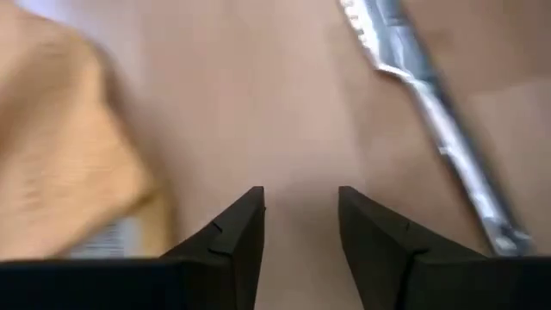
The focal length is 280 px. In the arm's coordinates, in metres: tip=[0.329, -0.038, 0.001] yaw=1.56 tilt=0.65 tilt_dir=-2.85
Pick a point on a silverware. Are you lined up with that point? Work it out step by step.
Silverware: pixel (377, 18)
Spot straight below the gripper: (304, 202)
Gap right in the image ≈ 0.036 m
Gap up in the image ≈ 0.080 m
Image right, in the arm's axes = (cos(yaw), sin(yaw)) = (cos(1.56), sin(1.56)) = (0.011, 1.000)
Image up, in the arm's axes = (-sin(yaw), cos(yaw)) = (-1.000, 0.011)
Move = gap right × image right + gap up × image up = 0.036 × (0.011, 1.000) + 0.080 × (-1.000, 0.011) = (-0.080, 0.037) m
Goal = tip + move = (0.329, -0.038) + (-0.080, 0.037) = (0.249, -0.001) m
Distance to move = √((-0.080)² + 0.037²) = 0.088 m
Lined up (within 0.02 m)? 0.088 ≥ 0.02, so no
